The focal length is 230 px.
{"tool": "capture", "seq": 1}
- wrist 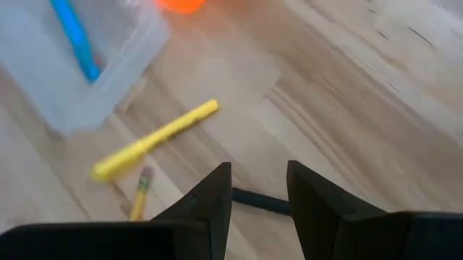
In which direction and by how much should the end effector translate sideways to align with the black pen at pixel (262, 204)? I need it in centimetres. Right: 0.9 cm
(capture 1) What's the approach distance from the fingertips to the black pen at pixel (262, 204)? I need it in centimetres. Around 4.4 cm
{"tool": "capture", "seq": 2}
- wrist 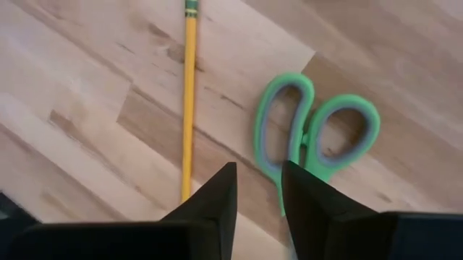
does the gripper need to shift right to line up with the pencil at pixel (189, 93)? No
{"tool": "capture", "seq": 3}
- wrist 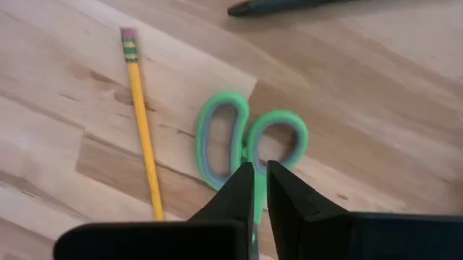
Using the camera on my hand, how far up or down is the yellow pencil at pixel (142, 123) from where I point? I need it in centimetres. Up: 0.2 cm
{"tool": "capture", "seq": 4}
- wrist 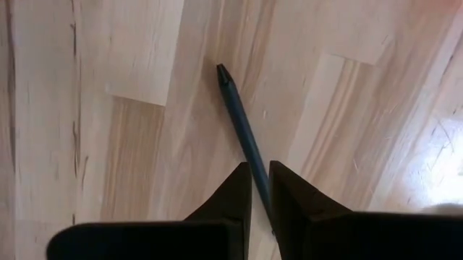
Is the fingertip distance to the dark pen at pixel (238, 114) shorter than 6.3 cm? Yes
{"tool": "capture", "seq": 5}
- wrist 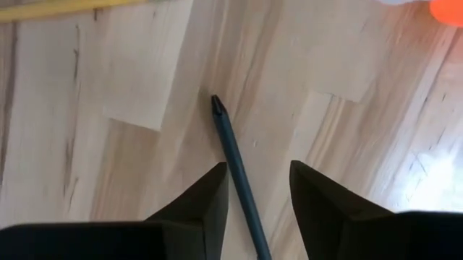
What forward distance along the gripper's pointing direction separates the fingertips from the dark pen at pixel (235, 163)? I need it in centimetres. Around 4.6 cm
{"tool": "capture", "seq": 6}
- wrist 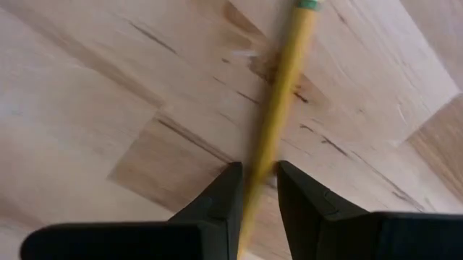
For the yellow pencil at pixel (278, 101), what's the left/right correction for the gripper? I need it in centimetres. Right: 0.7 cm
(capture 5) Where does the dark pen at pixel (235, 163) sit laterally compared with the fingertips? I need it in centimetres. Left: 1.1 cm
